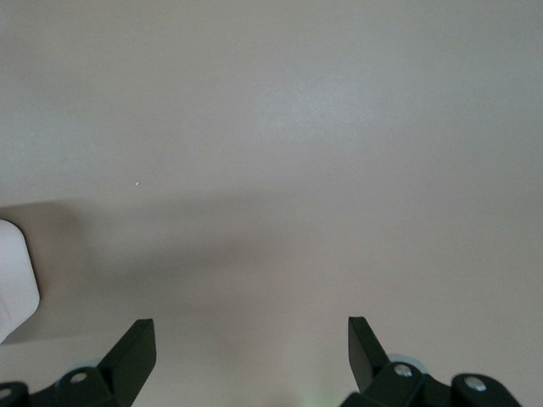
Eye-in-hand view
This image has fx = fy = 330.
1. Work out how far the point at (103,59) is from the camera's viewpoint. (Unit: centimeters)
55.4cm
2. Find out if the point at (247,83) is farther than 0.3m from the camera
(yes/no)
yes
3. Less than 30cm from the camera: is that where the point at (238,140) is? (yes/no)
no
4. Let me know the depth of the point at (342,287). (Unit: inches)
24.9in
